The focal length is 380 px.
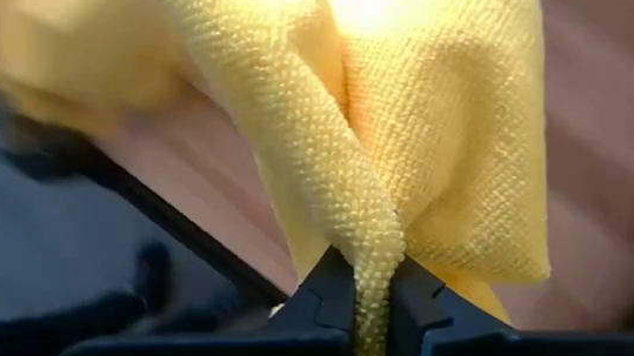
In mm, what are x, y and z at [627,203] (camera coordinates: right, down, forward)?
(212, 18, 251)

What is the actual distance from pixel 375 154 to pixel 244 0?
48 mm

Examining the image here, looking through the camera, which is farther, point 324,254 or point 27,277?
point 27,277

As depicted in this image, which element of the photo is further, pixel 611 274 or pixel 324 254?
pixel 611 274

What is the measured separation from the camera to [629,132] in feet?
0.809

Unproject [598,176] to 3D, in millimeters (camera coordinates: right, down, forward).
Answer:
(193, -1, 253)

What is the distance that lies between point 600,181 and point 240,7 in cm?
27.3

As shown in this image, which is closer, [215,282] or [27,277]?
[215,282]

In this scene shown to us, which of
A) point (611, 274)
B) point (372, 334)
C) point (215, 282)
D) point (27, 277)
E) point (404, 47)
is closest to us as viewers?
point (372, 334)

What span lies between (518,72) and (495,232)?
0.044 metres

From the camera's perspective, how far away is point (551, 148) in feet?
0.846

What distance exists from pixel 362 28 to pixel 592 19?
225mm

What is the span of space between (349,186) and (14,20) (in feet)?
0.810

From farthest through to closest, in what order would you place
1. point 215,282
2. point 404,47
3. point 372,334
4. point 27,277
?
point 27,277 > point 215,282 > point 404,47 > point 372,334

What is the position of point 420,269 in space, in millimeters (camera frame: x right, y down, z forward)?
(23, 20, 82)

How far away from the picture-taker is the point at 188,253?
1.055 ft

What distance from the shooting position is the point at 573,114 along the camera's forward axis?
0.829 ft

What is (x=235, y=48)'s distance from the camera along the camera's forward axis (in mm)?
83

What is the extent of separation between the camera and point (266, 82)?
8.5cm

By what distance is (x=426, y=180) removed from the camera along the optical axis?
0.100 meters

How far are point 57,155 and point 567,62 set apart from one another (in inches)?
15.90

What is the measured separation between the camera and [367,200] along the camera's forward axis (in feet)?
0.283

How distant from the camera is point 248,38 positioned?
0.274 feet
